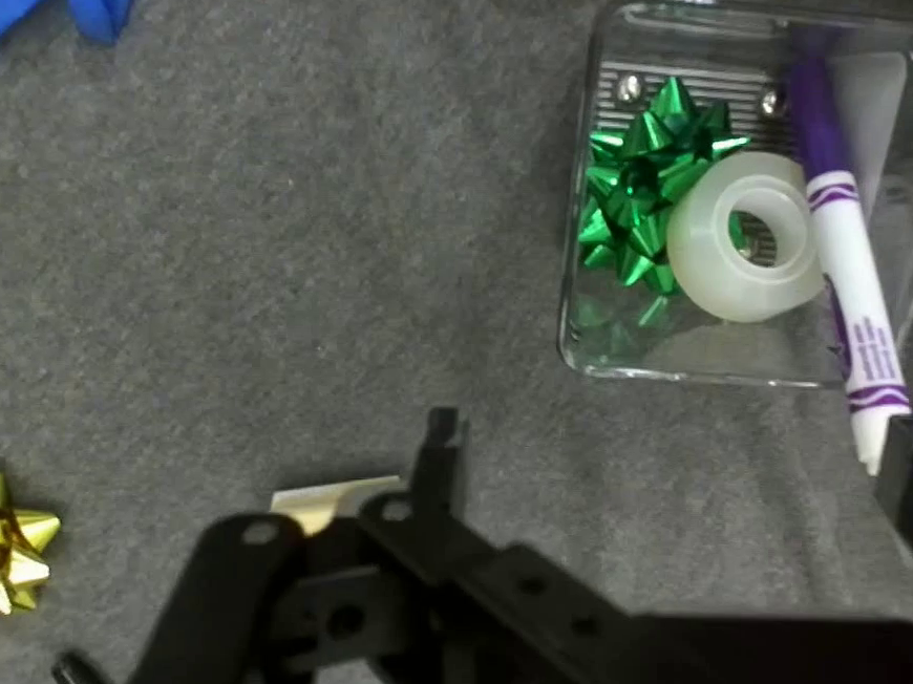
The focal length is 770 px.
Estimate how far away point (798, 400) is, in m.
0.32
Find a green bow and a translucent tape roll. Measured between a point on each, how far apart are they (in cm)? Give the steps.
Green bow: pixel (629, 199), depth ≈ 26.1 cm
Translucent tape roll: pixel (703, 253), depth ≈ 24.8 cm
Gap across the image ≈ 3.0 cm
Depth gap = 26.1 - 24.8 = 1.3 cm
Straight-line distance = sqrt(gap across the image^2 + depth gap^2) = sqrt(3.0^2 + 1.3^2) = 3.3 cm
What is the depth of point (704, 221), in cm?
24.8
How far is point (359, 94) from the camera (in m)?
0.27
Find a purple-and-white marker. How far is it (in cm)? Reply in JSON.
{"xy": [857, 274], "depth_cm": 22.4}
